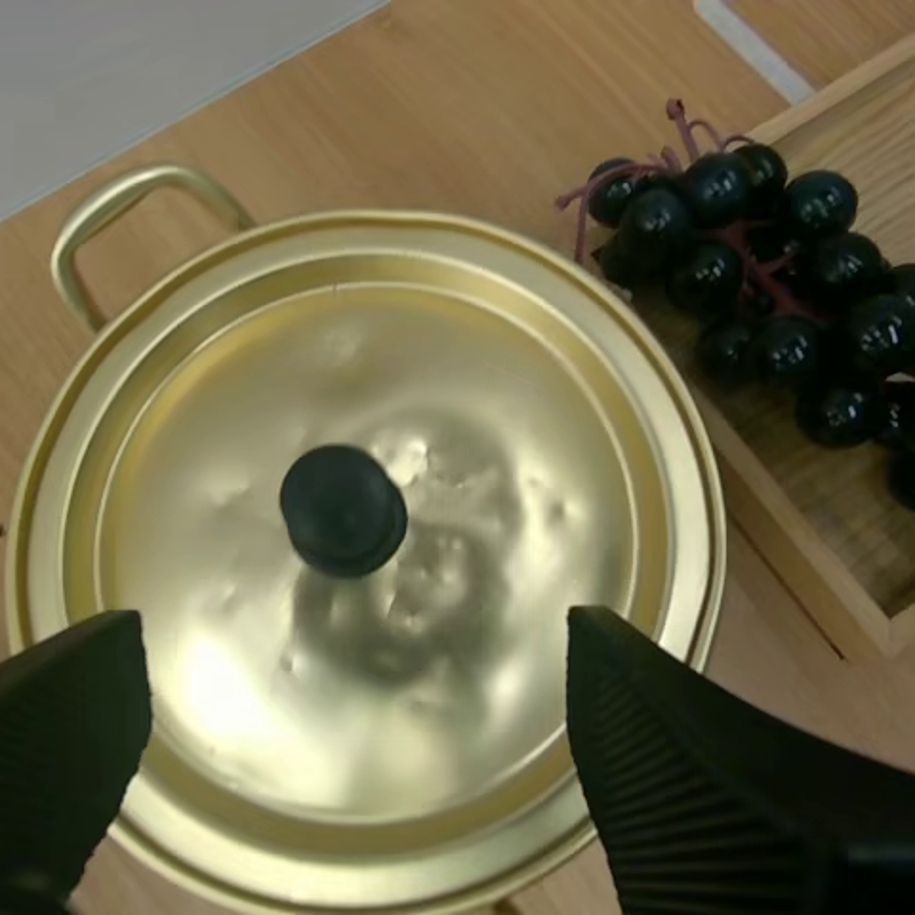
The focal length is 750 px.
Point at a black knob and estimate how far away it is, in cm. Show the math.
Pixel: (344, 509)
Edge pixels: (297, 555), (384, 468)
Size in pixels = √((384 − 297)² + (555 − 468)²) = 123 px
Real size ≈ 2.7 cm
Depth = focal length × real size / size in pixels = 750 × 2.7 / 123 = 16.5 cm
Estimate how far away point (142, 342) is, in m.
0.193
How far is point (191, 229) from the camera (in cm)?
28.7
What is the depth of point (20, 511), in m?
0.179
